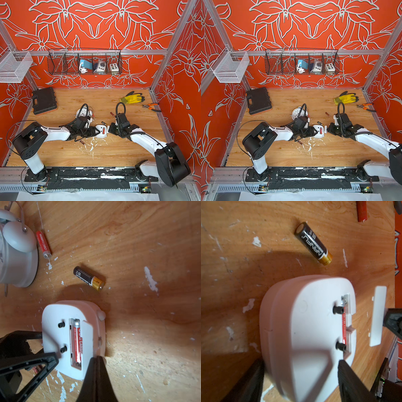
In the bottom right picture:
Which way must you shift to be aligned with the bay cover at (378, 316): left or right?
Right
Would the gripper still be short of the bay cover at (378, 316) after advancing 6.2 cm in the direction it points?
Nope
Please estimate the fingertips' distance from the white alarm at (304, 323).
~39 mm
